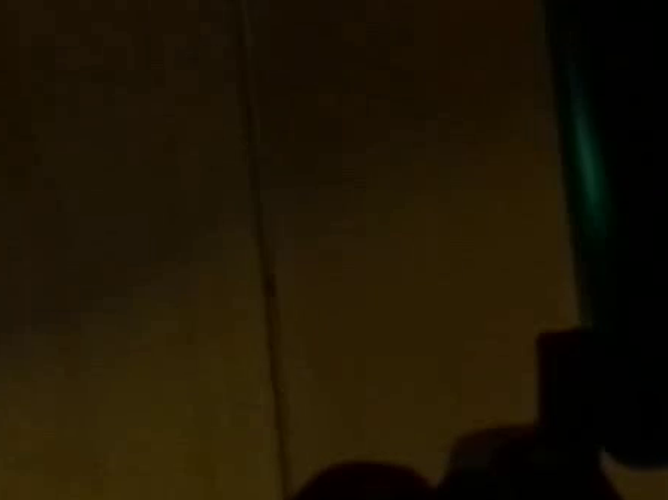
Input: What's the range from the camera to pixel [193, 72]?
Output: I'd say 0.251 m.
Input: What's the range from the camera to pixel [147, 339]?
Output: I'd say 0.275 m.
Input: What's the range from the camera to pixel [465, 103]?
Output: I'd say 0.248 m.
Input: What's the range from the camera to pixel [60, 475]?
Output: I'd say 0.290 m.
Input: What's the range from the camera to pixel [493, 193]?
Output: I'd say 0.255 m.
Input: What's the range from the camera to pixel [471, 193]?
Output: I'd say 0.256 m.
